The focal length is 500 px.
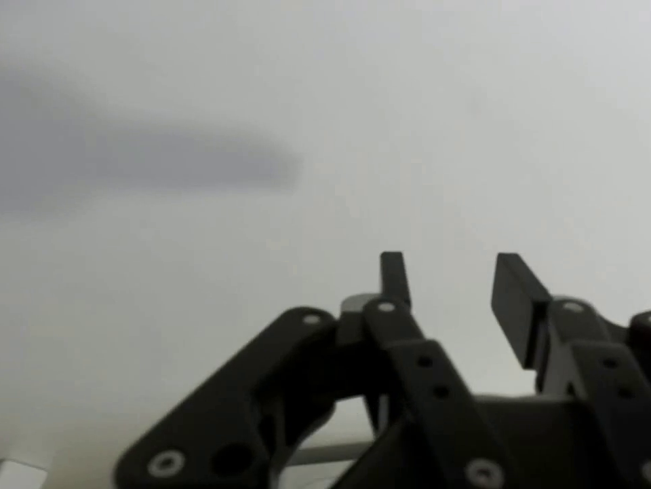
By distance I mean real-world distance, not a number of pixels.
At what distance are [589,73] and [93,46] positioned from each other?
0.739ft

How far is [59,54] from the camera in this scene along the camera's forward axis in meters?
0.231

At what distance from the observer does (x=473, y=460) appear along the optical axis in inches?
2.81

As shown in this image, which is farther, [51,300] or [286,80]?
[51,300]

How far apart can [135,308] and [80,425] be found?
0.170m

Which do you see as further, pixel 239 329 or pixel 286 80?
pixel 239 329

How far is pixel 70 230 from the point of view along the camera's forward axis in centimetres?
29.7

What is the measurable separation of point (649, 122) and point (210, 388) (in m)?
0.246

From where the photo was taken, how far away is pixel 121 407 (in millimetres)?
416

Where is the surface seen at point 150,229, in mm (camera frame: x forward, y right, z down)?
(295, -100, -8)

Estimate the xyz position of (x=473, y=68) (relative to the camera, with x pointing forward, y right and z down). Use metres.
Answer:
(0.226, 0.068, -0.081)

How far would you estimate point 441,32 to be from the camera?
0.707 ft

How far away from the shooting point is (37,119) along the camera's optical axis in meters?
0.252

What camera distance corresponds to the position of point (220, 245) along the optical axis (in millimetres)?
301

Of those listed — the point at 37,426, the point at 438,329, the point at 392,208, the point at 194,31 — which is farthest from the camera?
the point at 37,426

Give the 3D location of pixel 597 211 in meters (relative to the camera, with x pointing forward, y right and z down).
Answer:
(0.274, 0.155, -0.019)

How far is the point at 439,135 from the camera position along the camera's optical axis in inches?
9.78

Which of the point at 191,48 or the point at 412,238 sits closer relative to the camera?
the point at 191,48

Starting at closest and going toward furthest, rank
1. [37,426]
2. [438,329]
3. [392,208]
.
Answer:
[392,208], [438,329], [37,426]

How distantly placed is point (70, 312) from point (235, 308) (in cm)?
10.9

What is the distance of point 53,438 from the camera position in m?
0.451

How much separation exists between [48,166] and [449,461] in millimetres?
265

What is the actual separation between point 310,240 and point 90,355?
0.644ft
